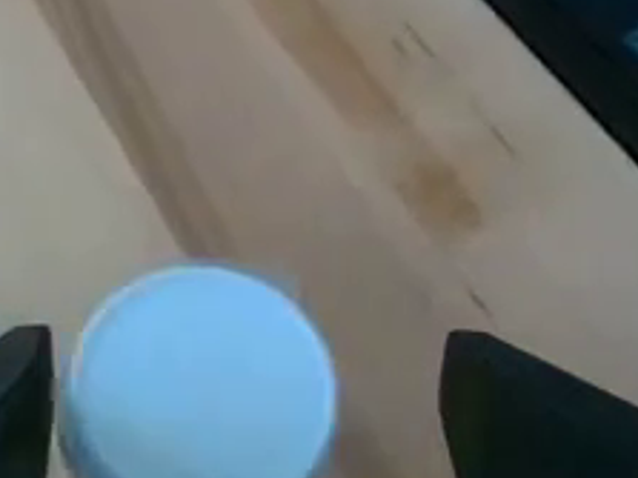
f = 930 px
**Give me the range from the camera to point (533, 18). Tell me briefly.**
21.4 cm, roughly.

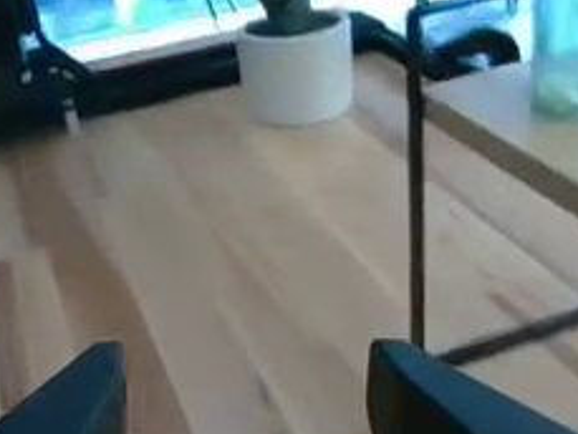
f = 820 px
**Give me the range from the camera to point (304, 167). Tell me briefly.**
62.1 cm, roughly.

